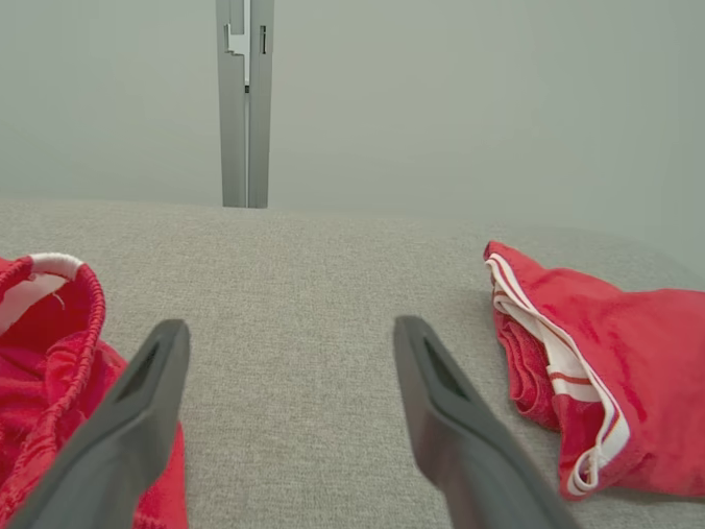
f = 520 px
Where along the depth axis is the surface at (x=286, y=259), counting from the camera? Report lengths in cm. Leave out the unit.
38.7

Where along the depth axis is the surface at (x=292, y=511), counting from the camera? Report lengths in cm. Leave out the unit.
21.1

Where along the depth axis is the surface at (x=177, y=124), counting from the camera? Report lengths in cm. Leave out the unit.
69.6

